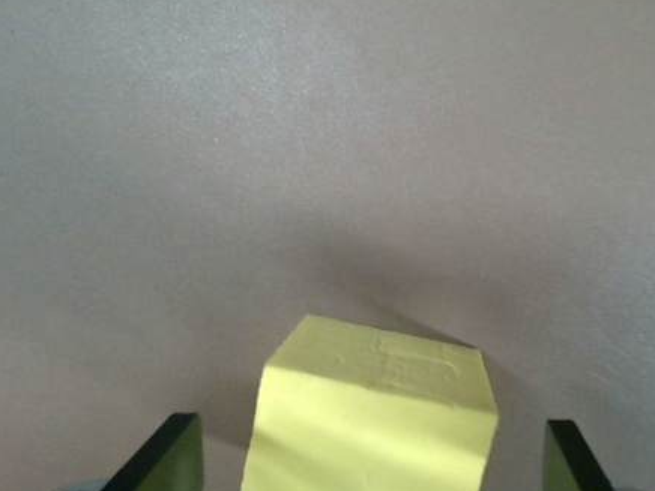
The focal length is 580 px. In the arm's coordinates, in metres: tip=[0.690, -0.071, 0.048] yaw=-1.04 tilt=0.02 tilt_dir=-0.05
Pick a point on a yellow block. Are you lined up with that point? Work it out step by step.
Yellow block: pixel (364, 463)
Going straight down, the gripper lands at: (373, 448)
Gap right in the picture ≈ -0.001 m
Gap up in the picture ≈ 0.000 m
Picture right, in the arm's axes = (cos(yaw), sin(yaw)) = (cos(-1.04), sin(-1.04)) = (0.506, -0.862)
Picture up, in the arm's axes = (-sin(yaw), cos(yaw)) = (0.862, 0.506)
Move = gap right × picture right + gap up × picture up = -0.001 × (0.506, -0.862) + 0.000 × (0.862, 0.506) = (-0.001, 0.001) m
Target = tip + move = (0.690, -0.071) + (-0.001, 0.001) = (0.689, -0.070) m
Distance to move = √((-0.001)² + 0.001²) = 0.001 m
Lined up (within 0.02 m)? 0.001 < 0.02, so yes
